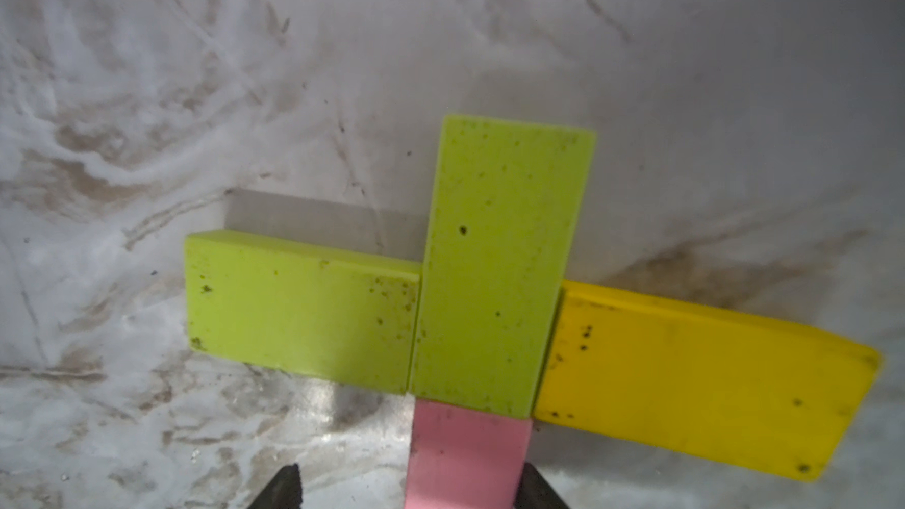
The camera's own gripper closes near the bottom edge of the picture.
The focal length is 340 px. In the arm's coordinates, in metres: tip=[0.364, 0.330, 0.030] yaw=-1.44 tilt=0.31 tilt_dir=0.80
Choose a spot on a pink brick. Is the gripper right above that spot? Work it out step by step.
Pink brick: pixel (459, 493)
Spot straight below the gripper: (410, 484)
Error right in the picture ≈ 0.014 m
Error up in the picture ≈ 0.004 m
Picture right, in the arm's axes = (cos(yaw), sin(yaw)) = (cos(-1.44), sin(-1.44)) = (0.130, -0.991)
Picture up, in the arm's axes = (-sin(yaw), cos(yaw)) = (0.991, 0.130)
Move = error right * picture right + error up * picture up = 0.014 * (0.130, -0.991) + 0.004 * (0.991, 0.130) = (0.006, -0.013) m
Goal = tip + move = (0.364, 0.330) + (0.006, -0.013) = (0.370, 0.317) m
Length of the move = sqrt(0.006^2 + (-0.013)^2) = 0.014 m
Lined up (within 0.02 m)? 0.014 < 0.02, so yes
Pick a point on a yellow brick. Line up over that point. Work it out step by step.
Yellow brick: pixel (694, 376)
Spot straight below the gripper: (410, 484)
Error right in the picture ≈ 0.062 m
Error up in the picture ≈ 0.038 m
Picture right, in the arm's axes = (cos(yaw), sin(yaw)) = (cos(-1.44), sin(-1.44)) = (0.130, -0.991)
Picture up, in the arm's axes = (-sin(yaw), cos(yaw)) = (0.991, 0.130)
Move = error right * picture right + error up * picture up = 0.062 * (0.130, -0.991) + 0.038 * (0.991, 0.130) = (0.046, -0.057) m
Goal = tip + move = (0.364, 0.330) + (0.046, -0.057) = (0.410, 0.273) m
Length of the move = sqrt(0.046^2 + (-0.057)^2) = 0.073 m
Already lined up (within 0.02 m)? 0.073 >= 0.02, so no
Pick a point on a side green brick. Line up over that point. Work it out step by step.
Side green brick: pixel (301, 312)
Spot straight below the gripper: (410, 484)
Error right in the picture ≈ -0.026 m
Error up in the picture ≈ 0.047 m
Picture right, in the arm's axes = (cos(yaw), sin(yaw)) = (cos(-1.44), sin(-1.44)) = (0.130, -0.991)
Picture up, in the arm's axes = (-sin(yaw), cos(yaw)) = (0.991, 0.130)
Move = error right * picture right + error up * picture up = -0.026 * (0.130, -0.991) + 0.047 * (0.991, 0.130) = (0.043, 0.032) m
Goal = tip + move = (0.364, 0.330) + (0.043, 0.032) = (0.407, 0.362) m
Length of the move = sqrt(0.043^2 + 0.032^2) = 0.054 m
Already lined up (within 0.02 m)? 0.054 >= 0.02, so no
